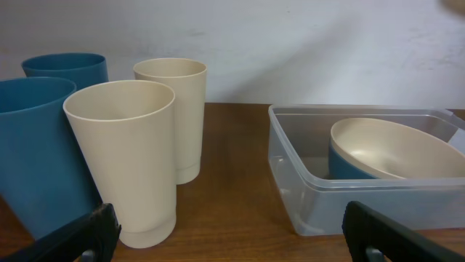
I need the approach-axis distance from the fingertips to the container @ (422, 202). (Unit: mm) 128mm.
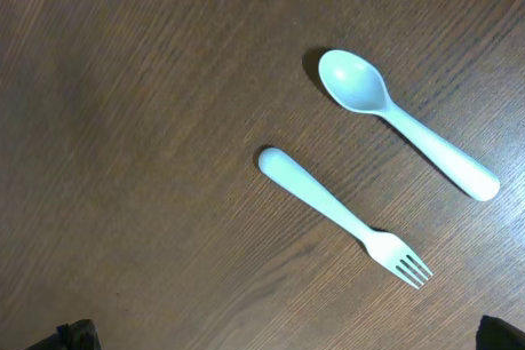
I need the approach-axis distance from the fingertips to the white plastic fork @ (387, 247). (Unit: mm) 180mm.
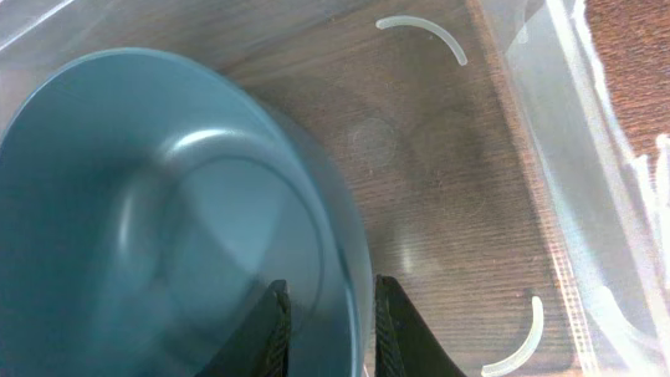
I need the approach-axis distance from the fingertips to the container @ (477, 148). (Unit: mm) 71mm.
